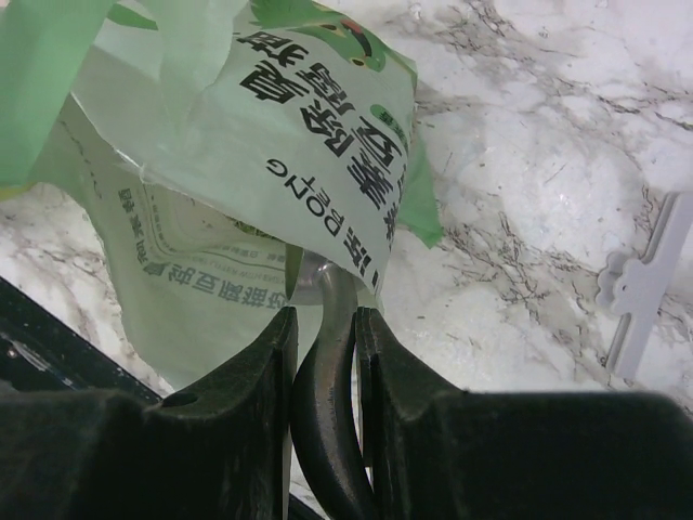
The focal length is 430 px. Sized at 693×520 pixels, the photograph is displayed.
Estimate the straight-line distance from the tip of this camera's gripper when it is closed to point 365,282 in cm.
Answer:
1.7

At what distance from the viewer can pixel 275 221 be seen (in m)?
0.129

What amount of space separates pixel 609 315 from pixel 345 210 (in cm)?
29.1

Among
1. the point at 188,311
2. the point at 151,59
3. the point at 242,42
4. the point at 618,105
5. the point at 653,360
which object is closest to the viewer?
the point at 151,59

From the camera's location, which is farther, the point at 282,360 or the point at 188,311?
the point at 188,311

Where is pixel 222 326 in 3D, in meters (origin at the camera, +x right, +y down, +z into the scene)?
(-0.053, 0.027, 0.180)

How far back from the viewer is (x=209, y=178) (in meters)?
0.122

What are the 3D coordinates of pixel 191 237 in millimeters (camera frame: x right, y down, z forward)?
(-68, -10, 183)

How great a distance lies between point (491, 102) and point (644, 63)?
0.106 m

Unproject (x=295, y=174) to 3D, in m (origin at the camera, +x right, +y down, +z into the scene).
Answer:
(-0.017, -0.028, 0.139)

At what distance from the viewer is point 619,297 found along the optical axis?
316 mm

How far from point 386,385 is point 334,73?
0.144 m

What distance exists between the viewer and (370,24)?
34.1 centimetres

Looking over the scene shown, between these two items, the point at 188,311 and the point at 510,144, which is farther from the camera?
the point at 510,144

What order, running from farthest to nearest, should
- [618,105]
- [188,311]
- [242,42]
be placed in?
1. [618,105]
2. [188,311]
3. [242,42]

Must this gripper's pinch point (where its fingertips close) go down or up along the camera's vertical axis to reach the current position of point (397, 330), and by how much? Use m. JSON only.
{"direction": "down", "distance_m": 0.044}

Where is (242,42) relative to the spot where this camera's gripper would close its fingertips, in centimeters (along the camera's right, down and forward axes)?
(-3.2, -9.7, 0.4)

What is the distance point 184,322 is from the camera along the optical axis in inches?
6.90

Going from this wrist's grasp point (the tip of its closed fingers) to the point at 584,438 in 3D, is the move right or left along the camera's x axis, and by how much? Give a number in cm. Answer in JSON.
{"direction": "right", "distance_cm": 2.5}

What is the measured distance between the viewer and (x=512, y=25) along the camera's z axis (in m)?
0.317

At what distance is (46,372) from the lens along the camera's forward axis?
0.509m

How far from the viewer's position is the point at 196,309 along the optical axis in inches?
7.01

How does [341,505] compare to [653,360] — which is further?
[653,360]

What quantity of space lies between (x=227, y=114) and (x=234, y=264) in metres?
0.072

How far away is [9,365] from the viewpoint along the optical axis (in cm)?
52.3

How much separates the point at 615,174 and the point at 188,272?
312mm

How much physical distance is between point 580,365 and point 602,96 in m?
0.213
